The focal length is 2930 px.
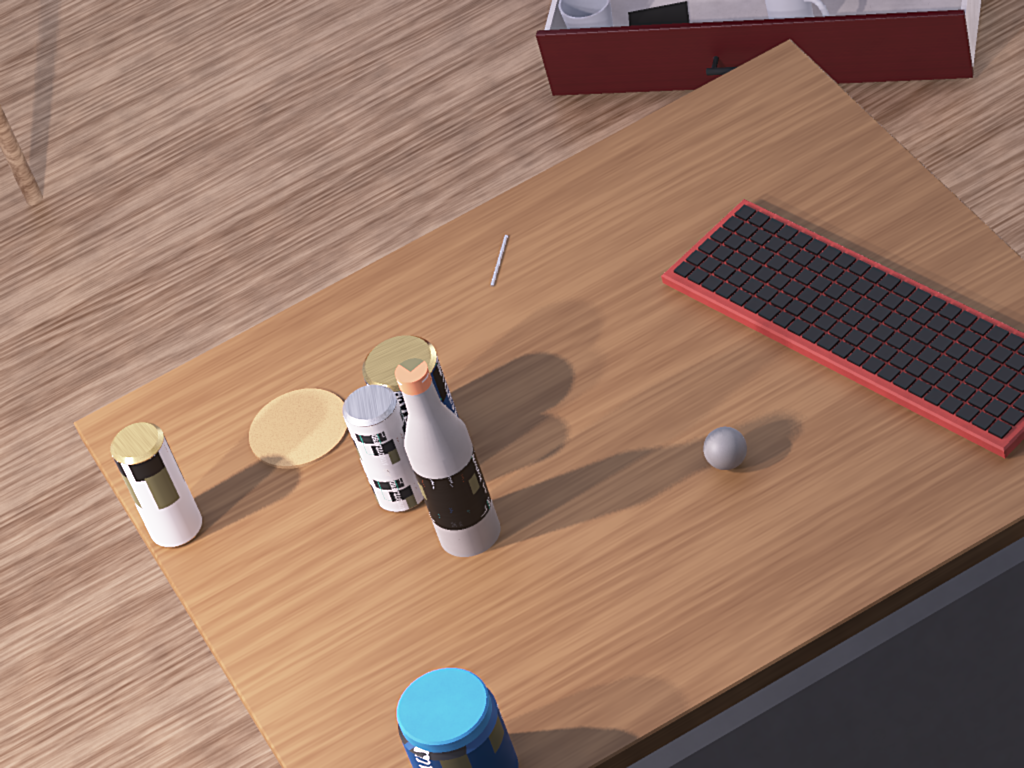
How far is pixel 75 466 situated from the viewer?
4.20 metres

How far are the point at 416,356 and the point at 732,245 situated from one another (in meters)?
0.36

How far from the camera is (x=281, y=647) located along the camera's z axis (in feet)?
9.07

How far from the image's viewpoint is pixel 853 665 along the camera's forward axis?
230.5 centimetres

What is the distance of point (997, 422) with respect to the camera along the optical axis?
8.975 feet

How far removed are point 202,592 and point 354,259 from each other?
62.12 inches

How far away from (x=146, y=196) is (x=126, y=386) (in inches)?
16.08

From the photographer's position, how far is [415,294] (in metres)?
3.05

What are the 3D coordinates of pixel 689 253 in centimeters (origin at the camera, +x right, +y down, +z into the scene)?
(18.1, -13.3, 298.4)

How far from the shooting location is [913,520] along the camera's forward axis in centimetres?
270.0

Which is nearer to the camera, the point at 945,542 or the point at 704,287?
the point at 945,542

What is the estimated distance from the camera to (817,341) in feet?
9.39

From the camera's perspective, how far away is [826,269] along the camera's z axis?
292.1cm

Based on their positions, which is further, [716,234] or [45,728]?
[45,728]

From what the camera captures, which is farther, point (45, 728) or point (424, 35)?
point (424, 35)

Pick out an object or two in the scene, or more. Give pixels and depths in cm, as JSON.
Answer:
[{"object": "ball", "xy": [725, 448], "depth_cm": 276.3}, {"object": "keyboard", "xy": [862, 322], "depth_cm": 286.1}]

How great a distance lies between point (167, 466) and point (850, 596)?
666mm

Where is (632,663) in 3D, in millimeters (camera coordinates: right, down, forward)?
(109, 254, 2660)
